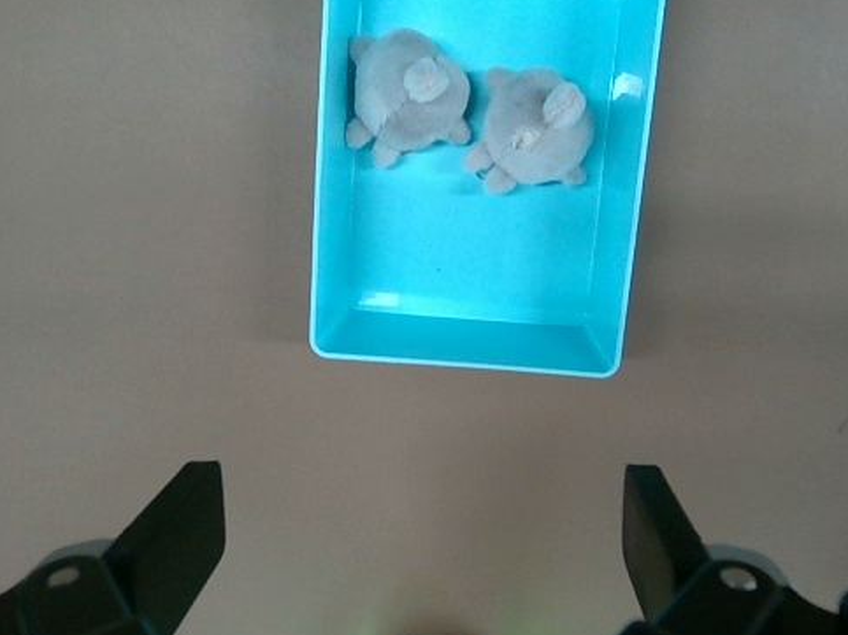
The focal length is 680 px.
For the TCP to aim directly at the plush near (411, 90), the required in-plane correction is 0.030 m left and 0.147 m up.
The forward distance from the fingertips along the approach axis to the plush near (411, 90) is 0.347 m.
